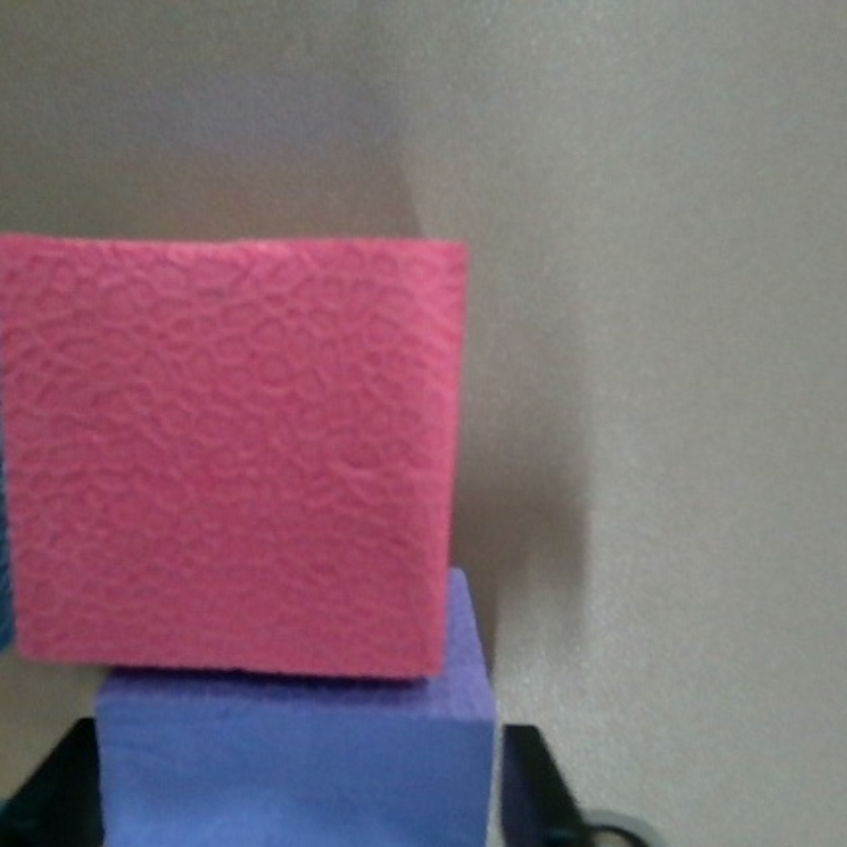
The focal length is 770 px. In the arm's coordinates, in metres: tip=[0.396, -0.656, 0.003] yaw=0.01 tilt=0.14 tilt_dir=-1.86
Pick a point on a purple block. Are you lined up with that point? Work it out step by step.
Purple block: pixel (292, 794)
Where the gripper would land: (309, 775)
Gap right in the image ≈ 0.002 m
Gap up in the image ≈ 0.025 m (as if seen from straight overhead; perspective puts the point's pixel below the landing spot)
Image right, in the arm's axes = (cos(yaw), sin(yaw)) = (cos(0.01), sin(0.01)) = (1.000, 0.010)
Image up, in the arm's axes = (-sin(yaw), cos(yaw)) = (-0.010, 1.000)
Move = gap right × image right + gap up × image up = 0.002 × (1.000, 0.010) + 0.025 × (-0.010, 1.000) = (0.002, 0.025) m
Goal = tip + move = (0.396, -0.656) + (0.002, 0.025) = (0.398, -0.631) m
Distance to move = √(0.002² + 0.025²) = 0.025 m
Lined up (within 0.02 m)? 0.025 ≥ 0.02, so no
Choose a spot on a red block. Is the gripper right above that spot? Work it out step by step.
Red block: pixel (223, 457)
Where the gripper would land: (309, 775)
Gap right in the image ≈ -0.003 m
Gap up in the image ≈ 0.079 m
Image right, in the arm's axes = (cos(yaw), sin(yaw)) = (cos(0.01), sin(0.01)) = (1.000, 0.010)
Image up, in the arm's axes = (-sin(yaw), cos(yaw)) = (-0.010, 1.000)
Move = gap right × image right + gap up × image up = -0.003 × (1.000, 0.010) + 0.079 × (-0.010, 1.000) = (-0.004, 0.079) m
Goal = tip + move = (0.396, -0.656) + (-0.004, 0.079) = (0.392, -0.577) m
Distance to move = √((-0.004)² + 0.079²) = 0.079 m
Lined up (within 0.02 m)? 0.079 ≥ 0.02, so no
